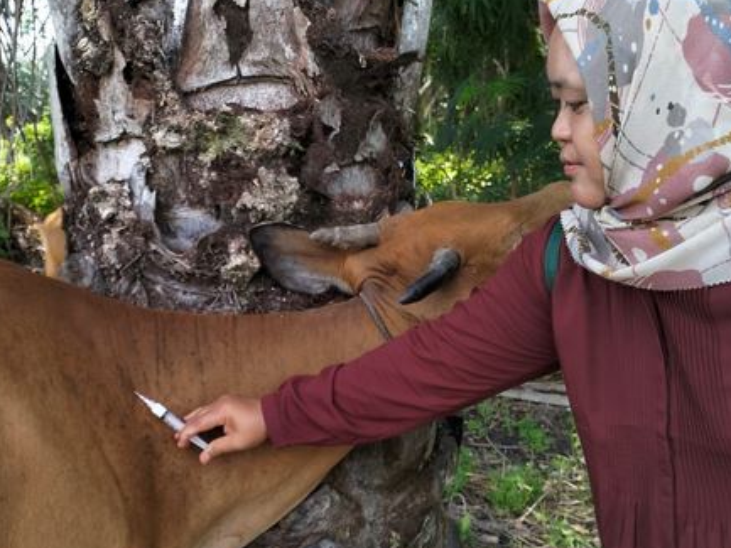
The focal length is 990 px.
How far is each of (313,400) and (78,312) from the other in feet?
1.88

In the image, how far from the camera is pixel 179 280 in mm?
2439

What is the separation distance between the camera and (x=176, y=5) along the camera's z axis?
2245mm

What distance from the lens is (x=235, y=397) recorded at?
7.49 ft

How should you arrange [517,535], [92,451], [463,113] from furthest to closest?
[463,113] > [517,535] > [92,451]

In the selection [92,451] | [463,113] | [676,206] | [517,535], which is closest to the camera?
[676,206]

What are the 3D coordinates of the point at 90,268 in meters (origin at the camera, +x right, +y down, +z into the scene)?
(-0.71, -0.01, 2.51)

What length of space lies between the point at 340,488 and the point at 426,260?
1.98 ft

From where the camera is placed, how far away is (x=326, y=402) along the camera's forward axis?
2.19 meters

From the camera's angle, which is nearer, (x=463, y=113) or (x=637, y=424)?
(x=637, y=424)

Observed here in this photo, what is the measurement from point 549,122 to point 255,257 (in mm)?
5484

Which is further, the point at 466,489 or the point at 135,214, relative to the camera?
the point at 466,489

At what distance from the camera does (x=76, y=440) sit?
2.09 m

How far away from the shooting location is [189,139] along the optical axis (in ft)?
7.62

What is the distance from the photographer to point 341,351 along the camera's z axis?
7.76 feet

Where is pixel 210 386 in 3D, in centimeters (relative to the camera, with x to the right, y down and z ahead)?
(-36, 26, 231)

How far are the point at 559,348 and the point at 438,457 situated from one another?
741 mm

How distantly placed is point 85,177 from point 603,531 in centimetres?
147

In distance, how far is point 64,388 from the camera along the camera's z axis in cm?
211

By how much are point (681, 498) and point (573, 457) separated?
3080mm

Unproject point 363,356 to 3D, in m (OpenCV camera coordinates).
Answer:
(0.00, 0.18, 2.22)

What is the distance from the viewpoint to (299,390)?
2210 mm

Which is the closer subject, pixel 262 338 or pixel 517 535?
pixel 262 338
